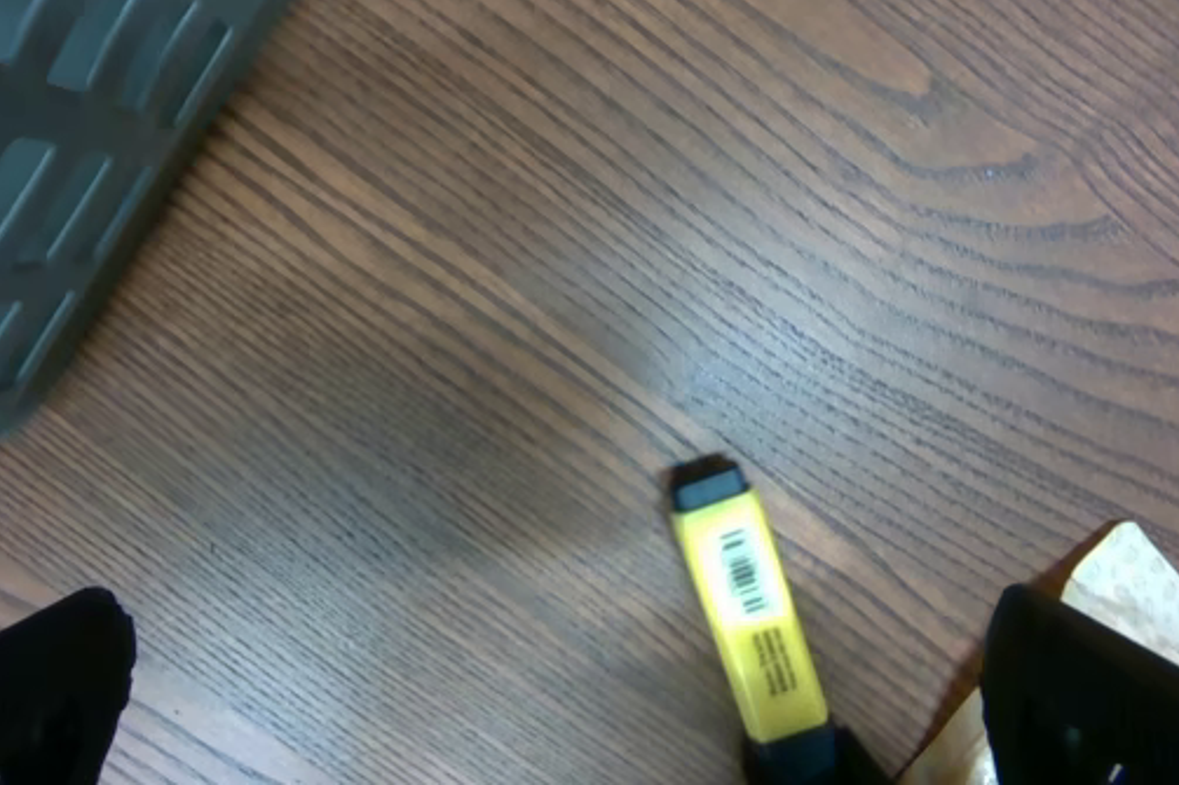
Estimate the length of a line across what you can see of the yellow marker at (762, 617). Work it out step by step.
Actual size ≈ 2.4 cm
Endpoints: (713, 633), (794, 607)
Apparent size = √((794 − 713)² + (633 − 607)²) = 85 px
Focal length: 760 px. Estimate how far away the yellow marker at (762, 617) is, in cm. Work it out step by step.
Distance from the camera = focal length × actual size ÷ apparent size = 760 × 2.4 ÷ 85 = 21.5 cm
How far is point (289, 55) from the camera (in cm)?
21.8
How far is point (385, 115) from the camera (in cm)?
22.0
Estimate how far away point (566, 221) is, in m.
0.224
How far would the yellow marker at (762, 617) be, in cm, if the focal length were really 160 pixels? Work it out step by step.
Distance from the camera = focal length × actual size ÷ apparent size = 160 × 2.4 ÷ 85 = 4.5 cm
